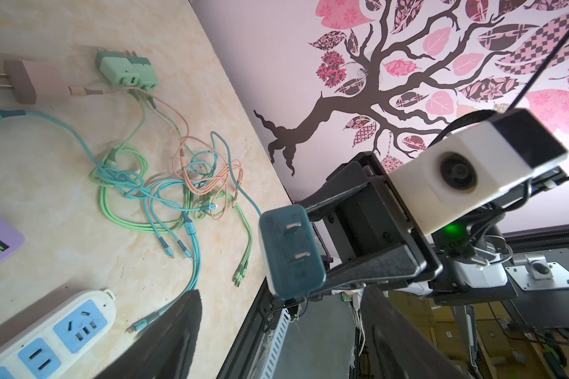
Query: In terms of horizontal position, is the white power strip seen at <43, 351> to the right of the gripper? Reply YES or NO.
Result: NO.
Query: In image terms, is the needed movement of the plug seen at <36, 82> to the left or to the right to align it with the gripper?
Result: Right.
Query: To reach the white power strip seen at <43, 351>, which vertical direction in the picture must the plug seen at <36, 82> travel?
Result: Down.
